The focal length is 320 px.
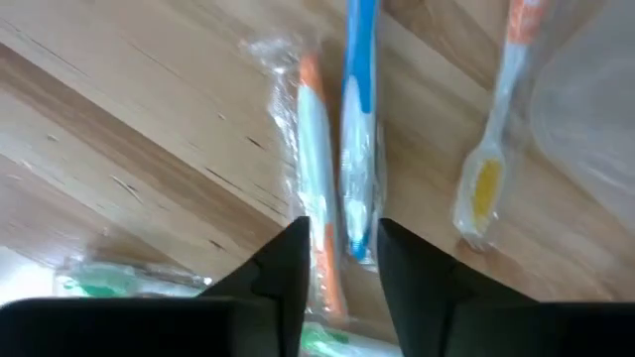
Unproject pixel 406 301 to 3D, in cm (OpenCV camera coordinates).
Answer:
(2.2, 3.0, 8.1)

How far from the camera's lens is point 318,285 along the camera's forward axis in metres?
0.14

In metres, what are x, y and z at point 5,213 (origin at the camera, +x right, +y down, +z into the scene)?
(-0.145, 0.015, 0.146)

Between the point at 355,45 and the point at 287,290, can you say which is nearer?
the point at 287,290

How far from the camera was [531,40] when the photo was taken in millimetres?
107

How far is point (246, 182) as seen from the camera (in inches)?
5.18

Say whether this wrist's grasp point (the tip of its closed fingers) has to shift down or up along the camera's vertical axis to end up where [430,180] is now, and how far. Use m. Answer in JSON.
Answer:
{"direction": "up", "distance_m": 0.019}

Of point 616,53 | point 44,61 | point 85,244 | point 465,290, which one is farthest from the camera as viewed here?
point 85,244

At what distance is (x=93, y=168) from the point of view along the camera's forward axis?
0.14 metres

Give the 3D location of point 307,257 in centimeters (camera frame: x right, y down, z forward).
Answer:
(-0.3, 2.0, 8.4)

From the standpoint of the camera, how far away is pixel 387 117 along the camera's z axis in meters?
0.12

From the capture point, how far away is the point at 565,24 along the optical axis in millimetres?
105

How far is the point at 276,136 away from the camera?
12.5 cm

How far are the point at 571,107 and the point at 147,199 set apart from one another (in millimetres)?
167

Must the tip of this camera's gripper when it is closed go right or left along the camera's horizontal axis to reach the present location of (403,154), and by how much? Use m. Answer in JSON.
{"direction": "right", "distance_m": 0.022}

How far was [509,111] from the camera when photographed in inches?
4.49

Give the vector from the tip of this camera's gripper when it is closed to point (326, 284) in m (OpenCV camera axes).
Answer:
(-0.007, 0.025, 0.028)

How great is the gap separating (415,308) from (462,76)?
0.08 meters

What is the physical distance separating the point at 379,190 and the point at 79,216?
0.437ft

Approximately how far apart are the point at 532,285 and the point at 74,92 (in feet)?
0.67

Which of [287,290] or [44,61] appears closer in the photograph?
[287,290]

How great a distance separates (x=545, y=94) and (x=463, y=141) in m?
0.03

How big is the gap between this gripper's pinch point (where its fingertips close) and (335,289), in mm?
39

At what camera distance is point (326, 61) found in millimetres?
115

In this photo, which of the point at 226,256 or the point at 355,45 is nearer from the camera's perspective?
the point at 355,45

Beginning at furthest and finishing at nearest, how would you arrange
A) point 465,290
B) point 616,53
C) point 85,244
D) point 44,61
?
1. point 85,244
2. point 44,61
3. point 616,53
4. point 465,290

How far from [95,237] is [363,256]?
0.399 feet
